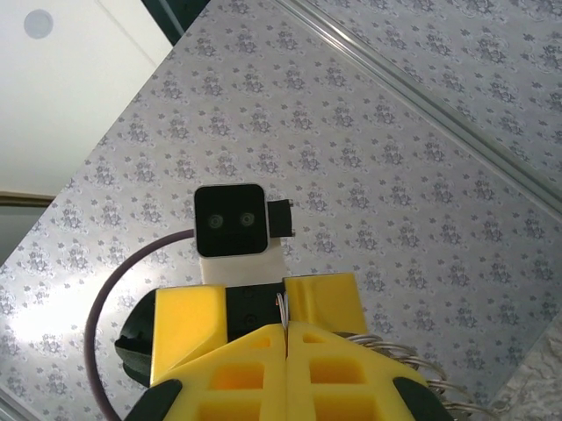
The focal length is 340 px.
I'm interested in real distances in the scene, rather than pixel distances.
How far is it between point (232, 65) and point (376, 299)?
57.9cm

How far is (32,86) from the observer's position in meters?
1.770

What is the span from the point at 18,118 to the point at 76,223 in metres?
1.526

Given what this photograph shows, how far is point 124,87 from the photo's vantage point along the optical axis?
2310 mm

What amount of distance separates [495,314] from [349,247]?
33.2cm

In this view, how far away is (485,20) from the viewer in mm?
465

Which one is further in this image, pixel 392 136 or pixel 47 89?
pixel 47 89

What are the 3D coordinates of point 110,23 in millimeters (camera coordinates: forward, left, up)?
(1975, 1001, 1094)

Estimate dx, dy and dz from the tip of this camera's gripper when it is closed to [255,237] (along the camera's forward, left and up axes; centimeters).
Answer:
(10.2, 1.6, 2.0)

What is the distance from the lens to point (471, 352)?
69.8 centimetres

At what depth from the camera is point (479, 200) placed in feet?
2.322

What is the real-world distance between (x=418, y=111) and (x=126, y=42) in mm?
2097

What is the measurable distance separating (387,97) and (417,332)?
49.3cm

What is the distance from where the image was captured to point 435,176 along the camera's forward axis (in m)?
0.712

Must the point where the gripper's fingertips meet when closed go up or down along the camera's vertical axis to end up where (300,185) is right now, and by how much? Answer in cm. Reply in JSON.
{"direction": "up", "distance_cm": 8.9}

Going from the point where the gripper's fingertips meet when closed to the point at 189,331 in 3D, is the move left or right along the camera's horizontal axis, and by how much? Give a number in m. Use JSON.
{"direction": "left", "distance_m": 0.031}

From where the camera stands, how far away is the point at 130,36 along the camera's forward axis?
7.053 ft

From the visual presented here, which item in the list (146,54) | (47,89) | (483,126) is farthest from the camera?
(146,54)

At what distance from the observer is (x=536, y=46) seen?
1.468ft

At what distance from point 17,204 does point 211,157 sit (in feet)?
6.748

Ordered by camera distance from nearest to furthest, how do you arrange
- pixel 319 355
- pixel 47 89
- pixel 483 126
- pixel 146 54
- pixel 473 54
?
pixel 319 355 < pixel 473 54 < pixel 483 126 < pixel 47 89 < pixel 146 54

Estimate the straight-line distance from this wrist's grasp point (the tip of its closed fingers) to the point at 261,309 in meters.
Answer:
0.081

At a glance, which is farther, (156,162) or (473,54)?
(156,162)

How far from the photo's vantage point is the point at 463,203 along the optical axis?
0.708 metres

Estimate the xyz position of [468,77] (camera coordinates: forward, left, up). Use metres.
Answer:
(0.580, -0.318, 0.228)

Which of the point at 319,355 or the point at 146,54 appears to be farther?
the point at 146,54

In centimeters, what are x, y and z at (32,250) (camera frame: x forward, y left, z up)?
(72.4, 53.4, -8.4)
